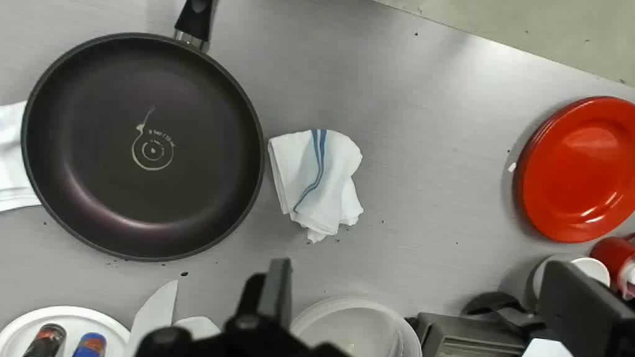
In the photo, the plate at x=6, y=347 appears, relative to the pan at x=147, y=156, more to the left.
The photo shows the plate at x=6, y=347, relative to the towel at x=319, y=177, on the left.
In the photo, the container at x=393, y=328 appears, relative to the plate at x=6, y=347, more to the right.
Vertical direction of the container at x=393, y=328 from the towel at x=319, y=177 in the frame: down
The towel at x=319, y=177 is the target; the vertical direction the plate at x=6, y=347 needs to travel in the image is up.
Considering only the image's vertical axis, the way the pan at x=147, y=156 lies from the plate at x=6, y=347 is up.
